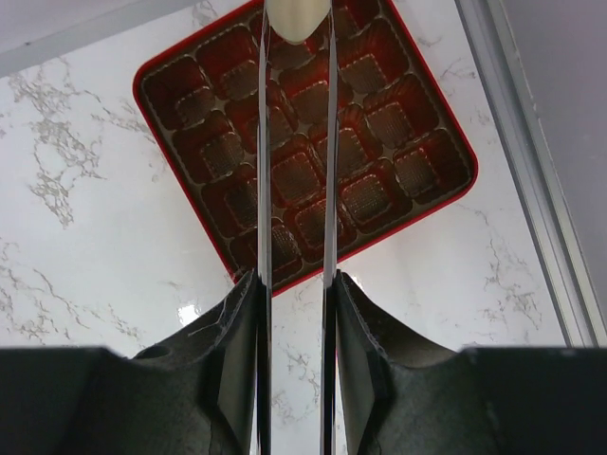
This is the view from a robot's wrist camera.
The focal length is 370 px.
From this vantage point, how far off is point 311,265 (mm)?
251 mm
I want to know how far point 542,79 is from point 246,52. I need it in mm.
231 mm
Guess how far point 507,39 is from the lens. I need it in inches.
12.0 in
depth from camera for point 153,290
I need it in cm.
31.4 cm
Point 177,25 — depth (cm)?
30.6 cm
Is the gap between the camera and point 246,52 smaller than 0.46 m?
yes
